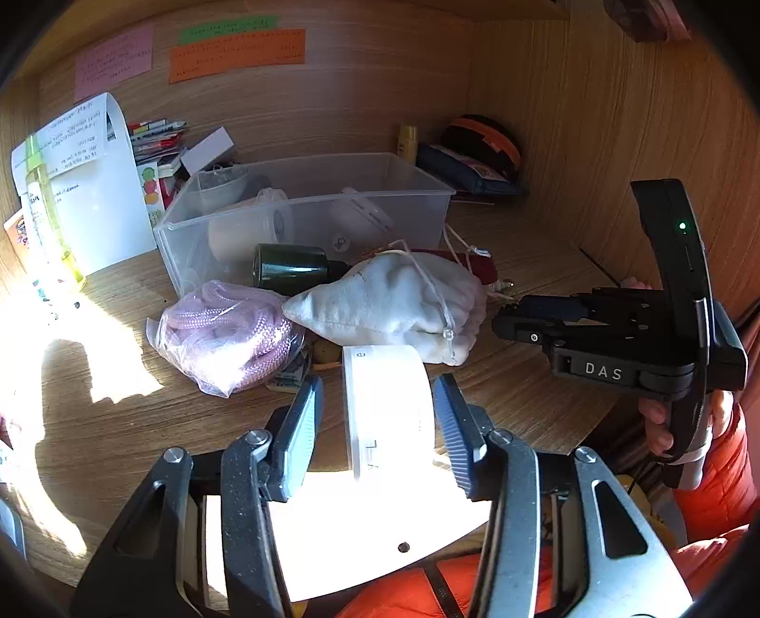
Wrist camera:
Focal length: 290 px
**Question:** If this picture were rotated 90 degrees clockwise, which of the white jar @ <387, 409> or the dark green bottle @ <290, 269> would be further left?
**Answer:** The white jar

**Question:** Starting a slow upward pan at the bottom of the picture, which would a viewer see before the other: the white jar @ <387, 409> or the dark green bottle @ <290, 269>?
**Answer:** The white jar

